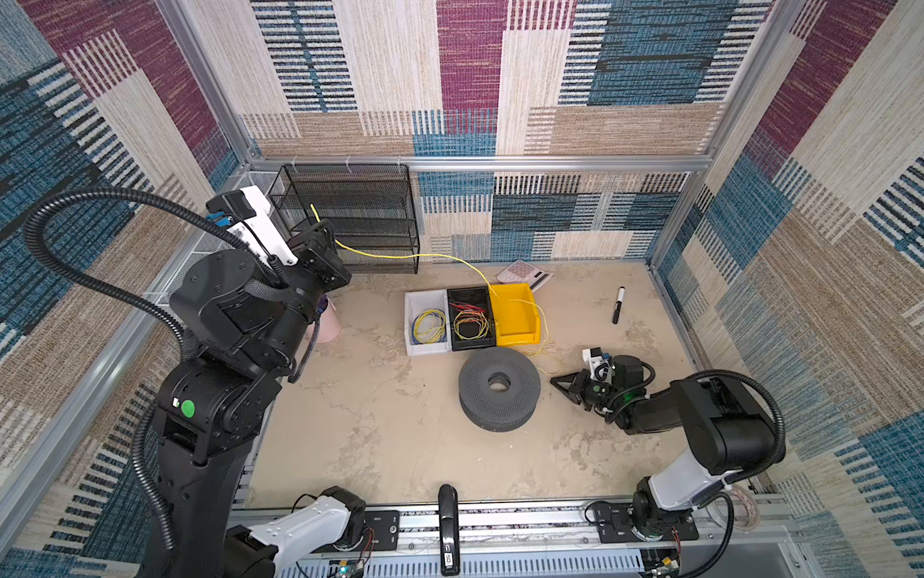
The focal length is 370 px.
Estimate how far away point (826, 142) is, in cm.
67.2
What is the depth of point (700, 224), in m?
1.043
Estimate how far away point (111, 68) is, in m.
0.592
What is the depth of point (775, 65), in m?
0.794
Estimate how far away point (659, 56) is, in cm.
80.2
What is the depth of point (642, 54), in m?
0.799
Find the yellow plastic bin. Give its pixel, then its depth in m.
(513, 327), 1.078 m
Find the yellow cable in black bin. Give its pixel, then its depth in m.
(483, 324), 1.033 m
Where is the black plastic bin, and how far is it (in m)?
(470, 309), 1.016 m
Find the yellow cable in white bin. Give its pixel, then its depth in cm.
(429, 325), 101.8 cm
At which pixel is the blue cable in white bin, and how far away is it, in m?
(429, 326), 1.016 m
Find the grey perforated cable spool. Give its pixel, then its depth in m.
(513, 406), 0.849 m
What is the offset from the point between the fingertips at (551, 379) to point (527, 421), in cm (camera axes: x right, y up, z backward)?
-6.8, -9.4, 4.0
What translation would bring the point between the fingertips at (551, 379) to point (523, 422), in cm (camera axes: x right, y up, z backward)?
-7.9, -9.5, 4.3
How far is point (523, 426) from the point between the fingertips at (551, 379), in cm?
13.7
